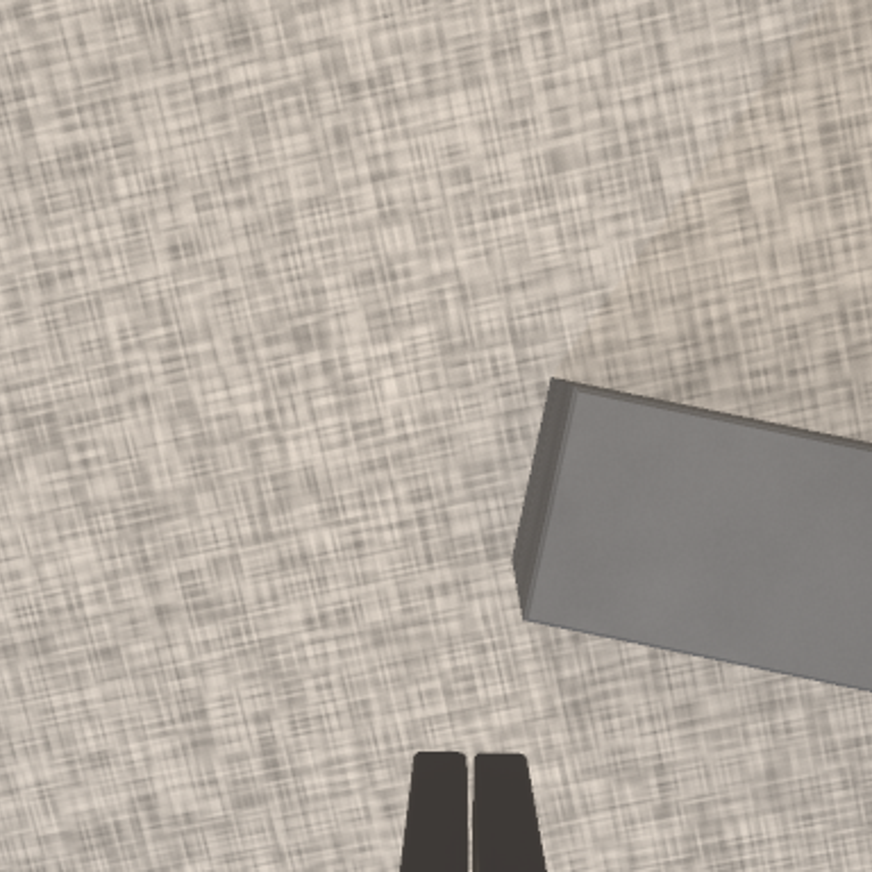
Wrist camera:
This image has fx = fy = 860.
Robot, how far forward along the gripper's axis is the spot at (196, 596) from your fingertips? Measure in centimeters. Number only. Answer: 11.6
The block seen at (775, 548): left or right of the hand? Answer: right
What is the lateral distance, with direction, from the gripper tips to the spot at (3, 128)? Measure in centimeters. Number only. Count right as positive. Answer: -13.0
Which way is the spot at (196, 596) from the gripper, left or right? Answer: left
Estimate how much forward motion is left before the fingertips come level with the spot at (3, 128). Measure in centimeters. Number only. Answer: 11.2
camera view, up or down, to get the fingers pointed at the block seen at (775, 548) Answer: up
